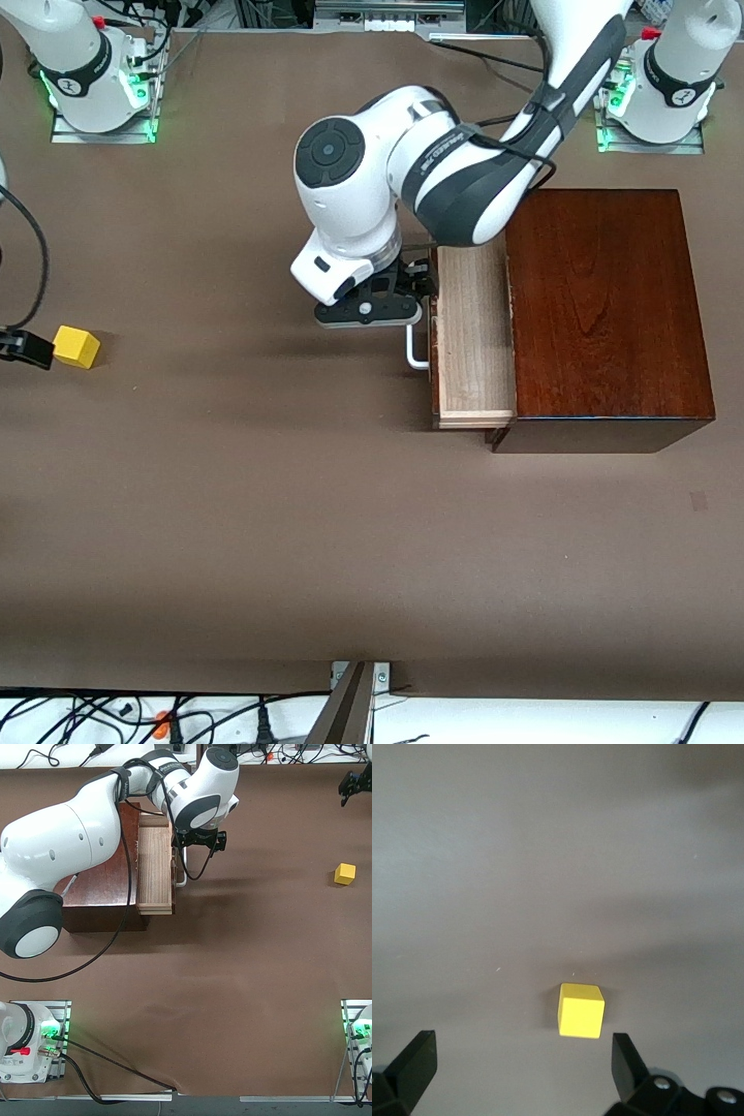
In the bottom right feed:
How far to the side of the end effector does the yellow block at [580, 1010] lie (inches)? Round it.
2 in to the right.

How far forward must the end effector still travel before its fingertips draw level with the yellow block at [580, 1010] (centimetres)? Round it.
19 cm.

